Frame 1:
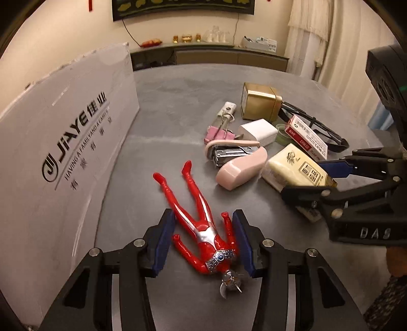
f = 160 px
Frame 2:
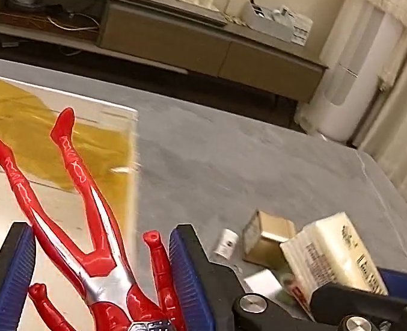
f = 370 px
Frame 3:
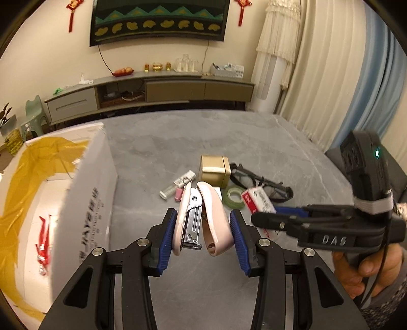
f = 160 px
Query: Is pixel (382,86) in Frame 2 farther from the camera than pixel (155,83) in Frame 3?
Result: Yes
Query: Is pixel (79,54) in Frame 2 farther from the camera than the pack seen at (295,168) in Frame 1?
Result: Yes
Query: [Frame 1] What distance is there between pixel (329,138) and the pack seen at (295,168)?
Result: About 17.4 cm
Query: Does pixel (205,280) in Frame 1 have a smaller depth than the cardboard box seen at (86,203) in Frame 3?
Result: Yes
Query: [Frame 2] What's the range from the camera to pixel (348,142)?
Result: About 220.7 cm
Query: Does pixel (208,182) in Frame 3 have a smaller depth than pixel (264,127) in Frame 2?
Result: Yes
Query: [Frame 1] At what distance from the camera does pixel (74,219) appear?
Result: About 8.1 cm
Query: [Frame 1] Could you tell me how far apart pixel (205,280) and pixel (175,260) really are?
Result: About 2.9 cm
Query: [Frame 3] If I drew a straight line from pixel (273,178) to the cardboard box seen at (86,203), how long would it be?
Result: About 36.6 cm
